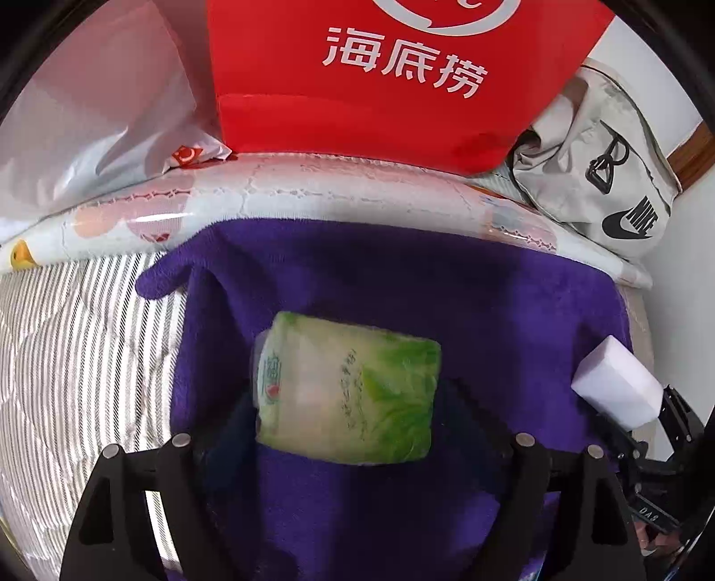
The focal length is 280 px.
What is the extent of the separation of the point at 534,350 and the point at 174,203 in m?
0.243

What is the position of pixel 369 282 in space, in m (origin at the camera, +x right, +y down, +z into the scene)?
(0.008, -0.014, 0.137)

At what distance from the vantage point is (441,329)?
0.498ft

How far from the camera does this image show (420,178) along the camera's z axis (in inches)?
6.14

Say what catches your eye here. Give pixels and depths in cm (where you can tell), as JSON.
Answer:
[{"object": "rolled patterned mat", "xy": [312, 197], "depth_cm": 12.3}, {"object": "white plastic bag", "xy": [89, 125]}, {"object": "green tissue pack", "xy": [348, 389], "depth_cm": 10.8}, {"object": "purple towel", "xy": [402, 291], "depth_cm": 14.3}, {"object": "red paper bag", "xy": [402, 90], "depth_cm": 12.4}]

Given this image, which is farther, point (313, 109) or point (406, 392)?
point (313, 109)

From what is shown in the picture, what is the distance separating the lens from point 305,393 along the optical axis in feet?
0.338

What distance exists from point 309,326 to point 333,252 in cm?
3.7

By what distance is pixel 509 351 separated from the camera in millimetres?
161

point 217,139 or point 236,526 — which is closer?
point 236,526

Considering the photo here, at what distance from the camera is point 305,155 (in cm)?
17.3

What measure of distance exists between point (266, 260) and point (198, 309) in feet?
0.122

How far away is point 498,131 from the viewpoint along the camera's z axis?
0.150 metres

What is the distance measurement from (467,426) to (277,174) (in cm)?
14.4

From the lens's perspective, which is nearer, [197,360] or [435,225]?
[197,360]

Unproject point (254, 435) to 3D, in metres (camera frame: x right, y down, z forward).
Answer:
(-0.040, 0.051, 0.098)

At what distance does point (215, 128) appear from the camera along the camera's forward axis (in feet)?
0.481

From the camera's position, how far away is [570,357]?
0.568 feet
